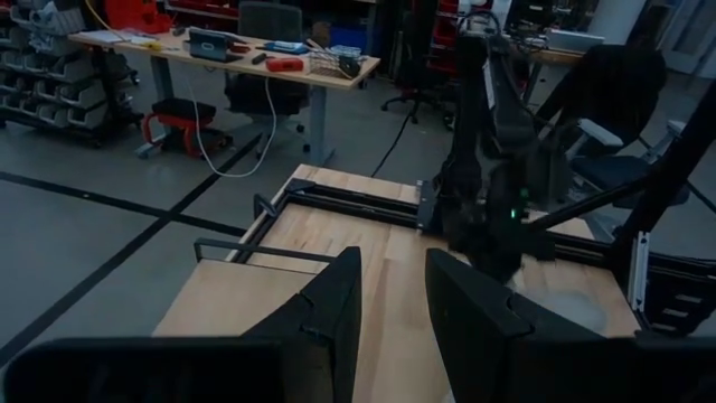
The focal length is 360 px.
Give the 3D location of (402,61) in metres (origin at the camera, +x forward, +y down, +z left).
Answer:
(4.271, -1.698, -0.494)

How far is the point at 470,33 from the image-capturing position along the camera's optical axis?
642mm

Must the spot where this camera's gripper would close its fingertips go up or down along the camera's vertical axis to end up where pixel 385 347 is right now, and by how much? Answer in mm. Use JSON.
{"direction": "down", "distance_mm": 203}

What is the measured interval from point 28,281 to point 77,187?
831mm

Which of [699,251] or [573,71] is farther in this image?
[699,251]

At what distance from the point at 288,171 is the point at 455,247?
7.334 feet

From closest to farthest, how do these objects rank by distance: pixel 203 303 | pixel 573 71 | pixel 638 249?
1. pixel 203 303
2. pixel 638 249
3. pixel 573 71

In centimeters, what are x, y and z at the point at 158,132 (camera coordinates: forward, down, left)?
(276.0, -55.2, 155.2)

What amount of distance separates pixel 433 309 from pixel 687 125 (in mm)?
760

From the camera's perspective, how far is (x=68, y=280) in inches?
64.68

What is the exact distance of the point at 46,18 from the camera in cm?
216.9

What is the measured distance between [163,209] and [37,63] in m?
1.432

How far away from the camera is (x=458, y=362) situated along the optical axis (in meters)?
0.079

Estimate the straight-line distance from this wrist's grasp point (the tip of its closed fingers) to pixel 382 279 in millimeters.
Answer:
586

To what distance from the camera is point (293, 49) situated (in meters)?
2.365

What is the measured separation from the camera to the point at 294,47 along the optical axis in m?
2.382

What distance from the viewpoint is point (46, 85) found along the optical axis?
8.230 feet

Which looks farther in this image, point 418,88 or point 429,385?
point 418,88

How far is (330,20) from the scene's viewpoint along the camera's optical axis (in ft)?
14.661

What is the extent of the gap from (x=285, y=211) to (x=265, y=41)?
81.07 inches

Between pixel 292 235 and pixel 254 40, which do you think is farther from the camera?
pixel 254 40

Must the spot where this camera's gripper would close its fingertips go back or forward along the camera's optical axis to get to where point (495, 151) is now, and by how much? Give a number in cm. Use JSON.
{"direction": "forward", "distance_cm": 42.5}

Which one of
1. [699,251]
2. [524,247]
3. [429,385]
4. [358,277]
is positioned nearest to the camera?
[358,277]

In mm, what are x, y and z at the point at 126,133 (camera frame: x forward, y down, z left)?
(2919, -576, 1900)

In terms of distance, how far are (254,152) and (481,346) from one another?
2945 mm

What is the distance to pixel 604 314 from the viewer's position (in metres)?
0.665

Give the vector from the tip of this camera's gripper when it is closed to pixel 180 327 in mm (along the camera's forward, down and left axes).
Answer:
(275, 112, 202)
